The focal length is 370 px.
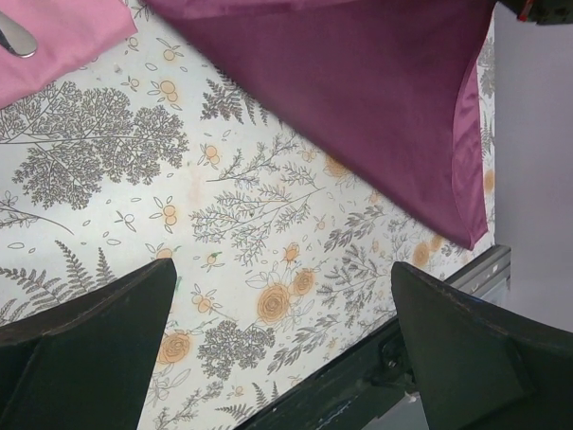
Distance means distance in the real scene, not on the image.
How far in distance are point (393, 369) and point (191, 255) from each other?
350 mm

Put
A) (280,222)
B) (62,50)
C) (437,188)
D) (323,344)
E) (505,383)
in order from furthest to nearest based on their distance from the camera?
(437,188) → (323,344) → (280,222) → (62,50) → (505,383)

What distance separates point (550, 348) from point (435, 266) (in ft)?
1.74

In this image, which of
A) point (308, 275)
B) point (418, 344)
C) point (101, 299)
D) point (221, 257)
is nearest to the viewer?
point (101, 299)

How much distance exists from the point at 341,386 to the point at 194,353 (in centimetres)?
22.1

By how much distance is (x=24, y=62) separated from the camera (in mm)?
227

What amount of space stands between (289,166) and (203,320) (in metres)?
0.17

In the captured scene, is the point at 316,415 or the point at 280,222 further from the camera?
the point at 316,415

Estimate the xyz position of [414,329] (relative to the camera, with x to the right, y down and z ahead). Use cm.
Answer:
(4.3, 3.8, 12.2)

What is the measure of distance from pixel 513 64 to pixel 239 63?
0.51 m

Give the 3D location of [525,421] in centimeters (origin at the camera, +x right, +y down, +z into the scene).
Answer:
(4.4, 3.8, 6.7)

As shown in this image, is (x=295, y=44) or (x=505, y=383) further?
(x=295, y=44)

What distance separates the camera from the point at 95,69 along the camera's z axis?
0.837 feet

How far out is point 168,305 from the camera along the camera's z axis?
0.468 ft

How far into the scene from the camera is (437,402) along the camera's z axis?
0.341ft

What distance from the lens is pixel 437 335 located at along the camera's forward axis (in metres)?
0.10

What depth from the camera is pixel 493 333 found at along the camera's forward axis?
0.08 m

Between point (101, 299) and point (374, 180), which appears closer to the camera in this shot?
point (101, 299)

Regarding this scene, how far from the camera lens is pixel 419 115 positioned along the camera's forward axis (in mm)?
483

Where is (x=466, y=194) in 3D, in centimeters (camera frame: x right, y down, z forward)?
(28.3, -3.2, 58.3)

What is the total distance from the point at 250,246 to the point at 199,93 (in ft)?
0.47

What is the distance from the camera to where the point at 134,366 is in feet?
0.36

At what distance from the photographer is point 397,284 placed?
0.463 ft
